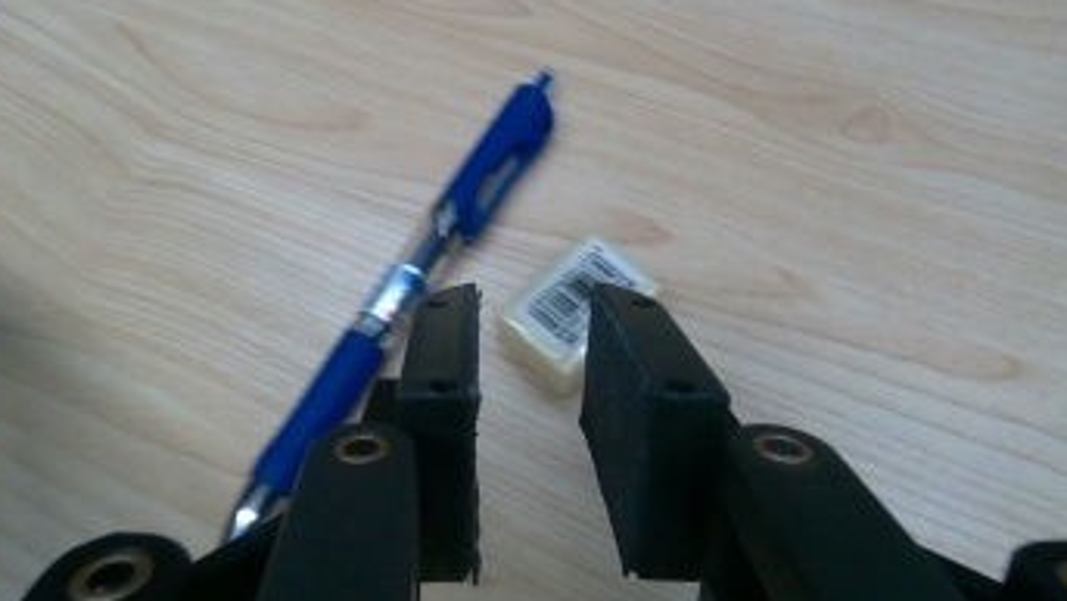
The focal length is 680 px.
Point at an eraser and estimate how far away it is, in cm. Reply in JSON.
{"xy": [573, 316], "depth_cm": 15.0}
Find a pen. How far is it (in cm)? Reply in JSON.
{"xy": [430, 260], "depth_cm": 16.4}
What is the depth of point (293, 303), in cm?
17.1
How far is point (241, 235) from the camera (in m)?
0.182
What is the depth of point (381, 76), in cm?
20.6
